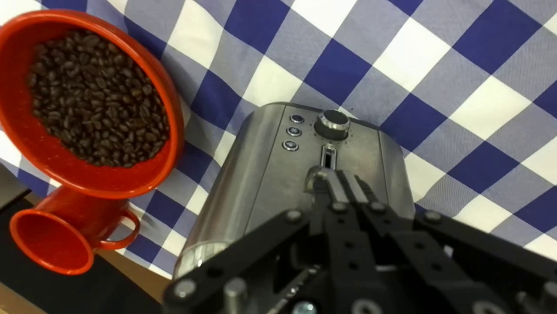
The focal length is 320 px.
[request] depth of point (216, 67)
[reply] Its depth is about 0.290 metres.
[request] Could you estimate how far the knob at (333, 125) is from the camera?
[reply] 0.241 metres or so.
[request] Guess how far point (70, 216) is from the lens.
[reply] The camera is 0.323 metres from point (70, 216).
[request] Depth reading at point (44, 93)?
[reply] Roughly 0.287 metres from the viewpoint.
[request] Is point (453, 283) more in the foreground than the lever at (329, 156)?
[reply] yes
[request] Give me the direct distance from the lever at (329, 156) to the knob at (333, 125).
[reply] Just about 0.026 metres.
